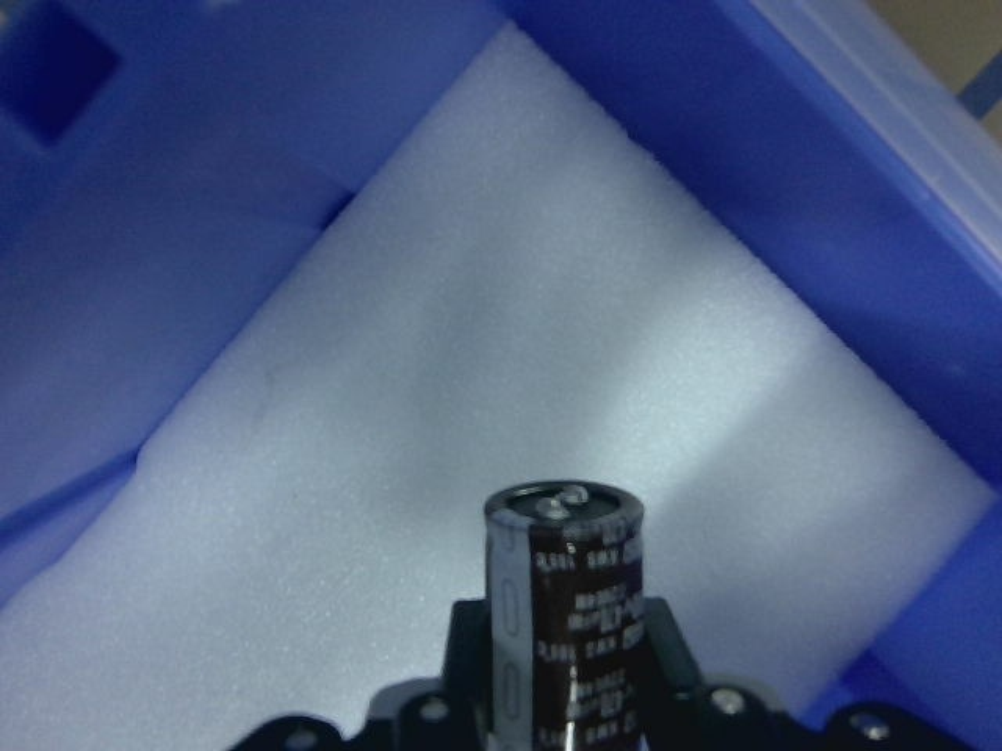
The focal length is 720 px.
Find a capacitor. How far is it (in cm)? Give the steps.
Location: (565, 574)
Edge pixels: (490, 615), (642, 615)
Size in pixels = 642 − 490 = 152 px
Actual size ≈ 2.9 cm
Distance from the camera = focal length × actual size / size in pixels = 720 × 2.9 / 152 = 13.7 cm
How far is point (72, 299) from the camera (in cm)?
12.6
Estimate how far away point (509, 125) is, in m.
0.213
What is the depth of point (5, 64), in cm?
9.2
